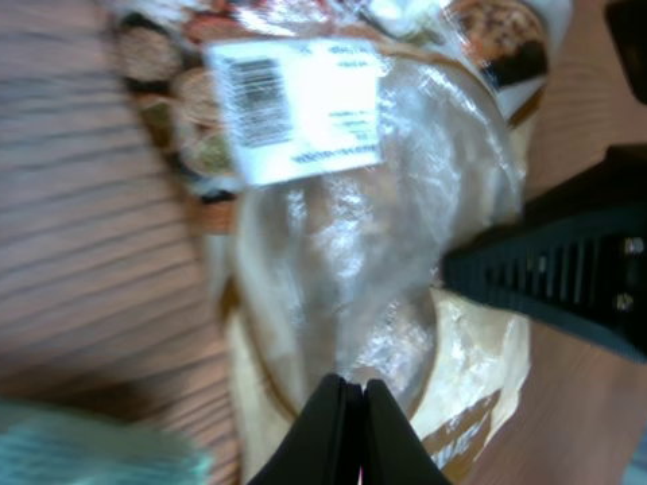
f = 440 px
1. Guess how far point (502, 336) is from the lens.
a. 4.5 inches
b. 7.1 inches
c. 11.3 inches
b
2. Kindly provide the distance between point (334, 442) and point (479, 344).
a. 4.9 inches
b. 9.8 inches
a
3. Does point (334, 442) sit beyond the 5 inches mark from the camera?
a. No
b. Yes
a
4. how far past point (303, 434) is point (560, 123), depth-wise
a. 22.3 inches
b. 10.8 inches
b
